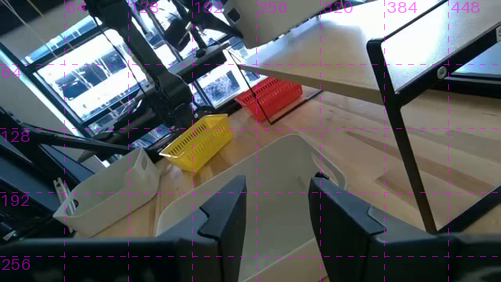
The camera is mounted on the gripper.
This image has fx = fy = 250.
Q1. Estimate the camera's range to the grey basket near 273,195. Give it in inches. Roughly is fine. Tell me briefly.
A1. Estimated at 14 inches.

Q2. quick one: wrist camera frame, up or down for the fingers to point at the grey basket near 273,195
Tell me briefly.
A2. Down, in the image.

